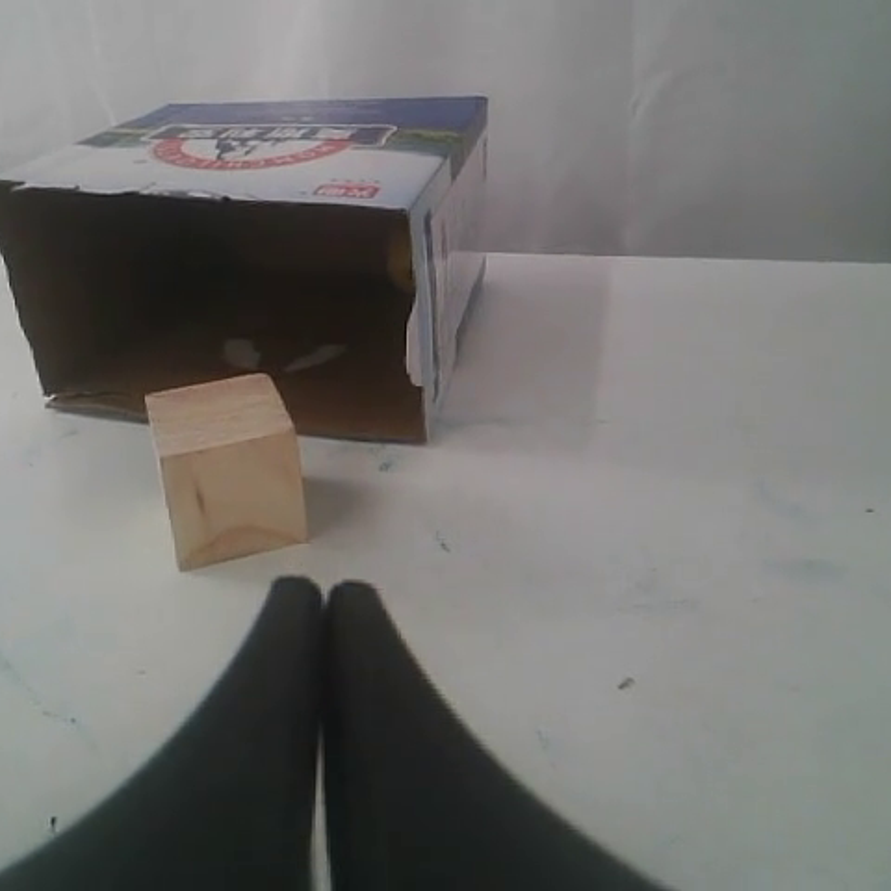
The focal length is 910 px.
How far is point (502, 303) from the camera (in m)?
0.63
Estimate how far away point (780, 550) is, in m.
0.39
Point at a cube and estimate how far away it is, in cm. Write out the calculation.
Location: (225, 440)
Endpoints: (213, 383), (248, 554)
Size in the image = sqrt((248 - 213)^2 + (554 - 383)^2) = 175 px
Real size ≈ 8.1 cm
Distance from the camera = focal length * real size / size in the image = 910 * 8.1 / 175 = 42.1 cm
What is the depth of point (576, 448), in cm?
46.9
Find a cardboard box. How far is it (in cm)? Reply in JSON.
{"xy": [292, 242], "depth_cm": 45.7}
